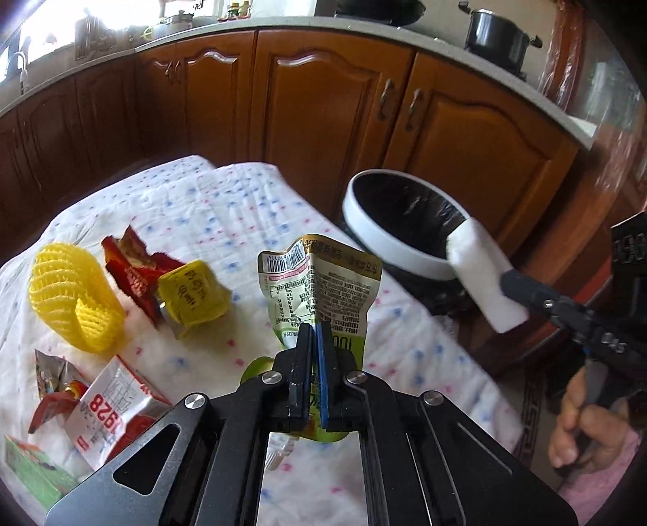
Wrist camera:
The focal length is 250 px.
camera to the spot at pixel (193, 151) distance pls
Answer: Roughly 93.8 centimeters
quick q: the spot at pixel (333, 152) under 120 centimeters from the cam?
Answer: Yes
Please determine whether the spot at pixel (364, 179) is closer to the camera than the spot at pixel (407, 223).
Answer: Yes
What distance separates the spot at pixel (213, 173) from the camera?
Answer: Roughly 33.2 centimeters
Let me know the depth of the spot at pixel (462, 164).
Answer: Roughly 48.1 centimeters
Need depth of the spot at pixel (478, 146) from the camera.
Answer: Roughly 43.0 centimeters
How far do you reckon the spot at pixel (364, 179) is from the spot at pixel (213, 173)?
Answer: Roughly 22.2 centimeters
